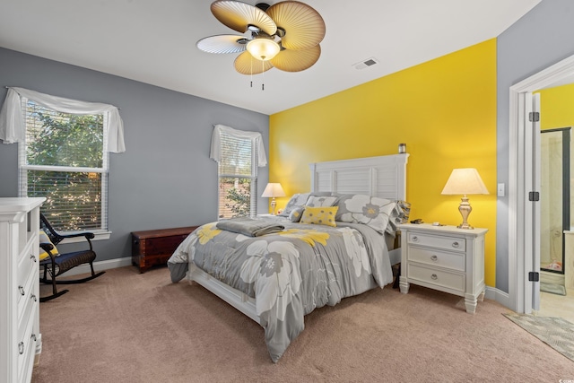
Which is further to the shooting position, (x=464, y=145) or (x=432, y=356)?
(x=464, y=145)

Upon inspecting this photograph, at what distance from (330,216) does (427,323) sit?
139 centimetres

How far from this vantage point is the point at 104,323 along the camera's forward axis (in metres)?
2.24

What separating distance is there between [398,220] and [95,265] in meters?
3.96

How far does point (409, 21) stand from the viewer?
2494mm

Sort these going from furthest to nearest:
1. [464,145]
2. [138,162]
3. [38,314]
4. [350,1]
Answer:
[138,162] > [464,145] > [350,1] > [38,314]

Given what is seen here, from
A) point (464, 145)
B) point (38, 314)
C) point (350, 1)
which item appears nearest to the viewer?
point (38, 314)

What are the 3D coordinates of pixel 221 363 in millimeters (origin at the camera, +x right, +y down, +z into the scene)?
(-418, 1106, 1720)

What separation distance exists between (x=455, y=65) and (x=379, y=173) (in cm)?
147

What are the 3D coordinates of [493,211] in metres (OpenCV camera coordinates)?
(2.11, 0.20, 2.74)

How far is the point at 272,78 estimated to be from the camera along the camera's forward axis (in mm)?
3730

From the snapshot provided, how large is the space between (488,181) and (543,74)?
103 centimetres

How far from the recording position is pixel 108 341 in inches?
77.9

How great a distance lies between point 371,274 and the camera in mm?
2688

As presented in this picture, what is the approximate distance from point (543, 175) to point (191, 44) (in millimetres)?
4545

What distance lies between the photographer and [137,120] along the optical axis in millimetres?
3871

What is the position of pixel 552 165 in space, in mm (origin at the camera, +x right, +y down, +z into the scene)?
(3330, -326, 3354)

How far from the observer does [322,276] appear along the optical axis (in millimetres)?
2172

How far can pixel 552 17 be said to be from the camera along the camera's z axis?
211cm

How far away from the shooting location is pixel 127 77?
12.3ft

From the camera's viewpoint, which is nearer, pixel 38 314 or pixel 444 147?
pixel 38 314

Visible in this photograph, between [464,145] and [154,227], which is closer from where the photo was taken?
[464,145]

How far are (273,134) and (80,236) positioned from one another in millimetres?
3576
